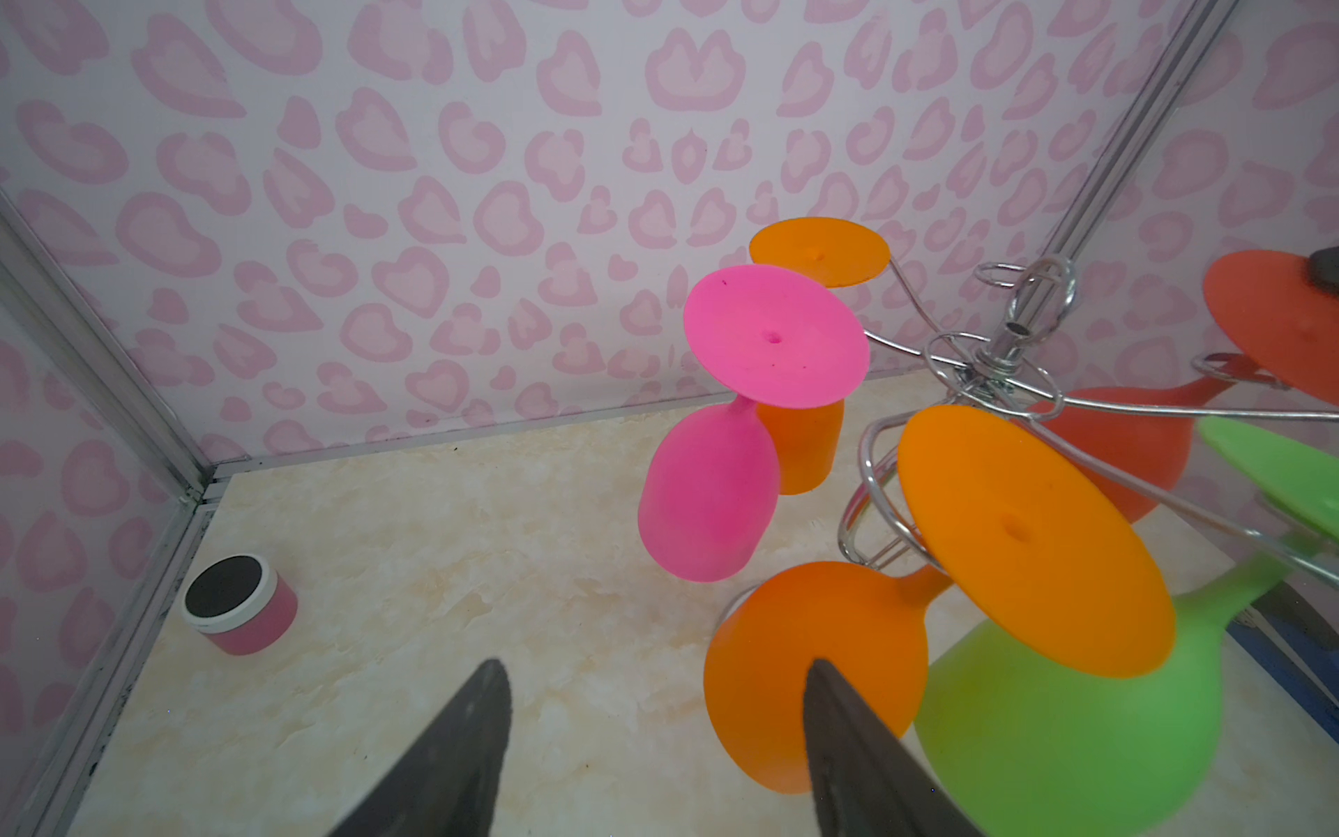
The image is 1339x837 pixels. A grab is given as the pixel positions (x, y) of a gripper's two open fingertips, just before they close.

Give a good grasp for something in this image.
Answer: [[192, 648], [292, 568]]

